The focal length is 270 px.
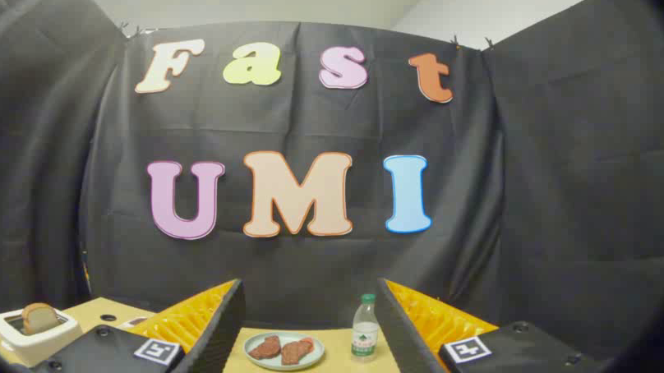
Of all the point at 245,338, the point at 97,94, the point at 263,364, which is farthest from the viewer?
the point at 97,94

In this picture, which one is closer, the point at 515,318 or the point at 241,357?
the point at 241,357

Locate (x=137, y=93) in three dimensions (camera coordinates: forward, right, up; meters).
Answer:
(0.879, -0.838, 0.461)

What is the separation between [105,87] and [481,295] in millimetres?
1947

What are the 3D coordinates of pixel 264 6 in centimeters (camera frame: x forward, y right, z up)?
(184.1, -58.3, 183.9)

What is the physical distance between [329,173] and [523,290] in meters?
0.891

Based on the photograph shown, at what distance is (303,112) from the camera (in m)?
0.924

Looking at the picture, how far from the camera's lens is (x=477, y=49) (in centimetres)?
109.4

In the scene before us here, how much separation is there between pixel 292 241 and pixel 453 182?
2.030 ft

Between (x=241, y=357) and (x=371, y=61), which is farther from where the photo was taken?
(x=371, y=61)

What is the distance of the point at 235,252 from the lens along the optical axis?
83.5cm

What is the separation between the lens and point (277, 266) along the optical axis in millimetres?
842

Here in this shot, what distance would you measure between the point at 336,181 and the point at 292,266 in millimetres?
356

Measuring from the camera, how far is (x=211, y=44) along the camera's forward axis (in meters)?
0.951

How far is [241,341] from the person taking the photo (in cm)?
61.5

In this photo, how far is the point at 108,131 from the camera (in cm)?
83.0

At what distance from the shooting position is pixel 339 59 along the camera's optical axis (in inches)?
38.55

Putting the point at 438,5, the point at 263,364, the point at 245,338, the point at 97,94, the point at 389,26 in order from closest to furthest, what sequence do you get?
the point at 263,364
the point at 245,338
the point at 97,94
the point at 438,5
the point at 389,26

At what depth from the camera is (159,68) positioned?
91.4 cm

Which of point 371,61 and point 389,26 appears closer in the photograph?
point 371,61

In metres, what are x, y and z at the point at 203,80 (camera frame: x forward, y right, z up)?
(0.917, -0.512, 0.485)

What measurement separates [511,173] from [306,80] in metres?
0.915

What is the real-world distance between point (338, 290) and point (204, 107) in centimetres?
90.2
